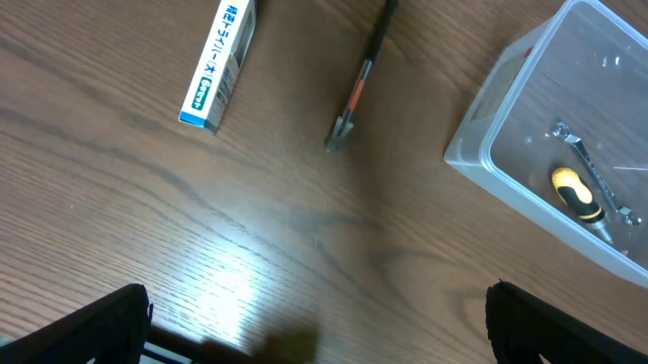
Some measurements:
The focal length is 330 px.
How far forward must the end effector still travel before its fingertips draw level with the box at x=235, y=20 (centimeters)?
I'd say 23.4 centimeters.
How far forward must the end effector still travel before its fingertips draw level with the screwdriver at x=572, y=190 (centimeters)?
I'd say 26.8 centimeters.
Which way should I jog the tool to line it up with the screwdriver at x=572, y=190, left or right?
Right.
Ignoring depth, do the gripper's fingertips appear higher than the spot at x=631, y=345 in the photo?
Yes.
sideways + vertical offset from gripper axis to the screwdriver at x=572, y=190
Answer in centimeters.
The alignment correction needed for the screwdriver at x=572, y=190 in gripper coordinates is 28.8 centimeters to the right and 10.4 centimeters down.
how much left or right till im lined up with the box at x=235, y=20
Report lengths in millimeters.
For the box at x=235, y=20: 76 millimeters to the left.
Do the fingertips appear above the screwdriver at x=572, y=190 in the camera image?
No.
